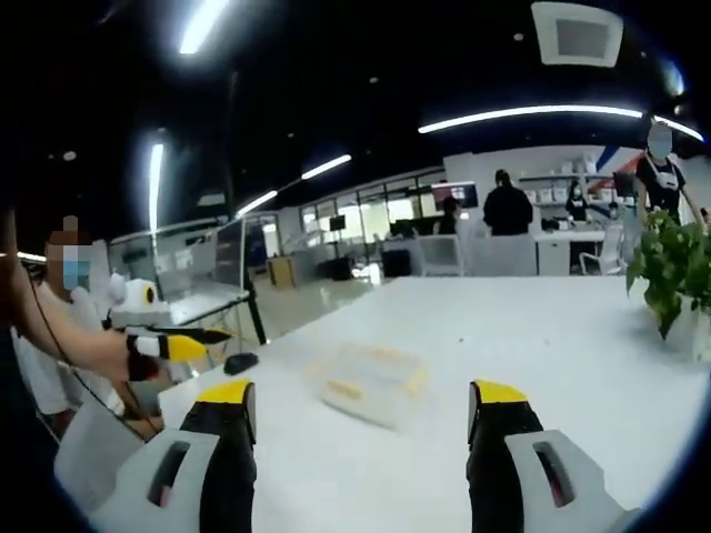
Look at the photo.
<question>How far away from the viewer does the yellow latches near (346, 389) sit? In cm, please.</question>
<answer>31.5</answer>
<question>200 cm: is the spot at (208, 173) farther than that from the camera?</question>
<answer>yes</answer>
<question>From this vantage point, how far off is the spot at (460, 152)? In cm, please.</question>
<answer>479.4</answer>
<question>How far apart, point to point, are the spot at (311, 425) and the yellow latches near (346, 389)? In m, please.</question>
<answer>0.093</answer>
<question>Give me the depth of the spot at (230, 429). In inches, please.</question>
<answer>2.4</answer>
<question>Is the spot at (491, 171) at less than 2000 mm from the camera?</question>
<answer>no</answer>
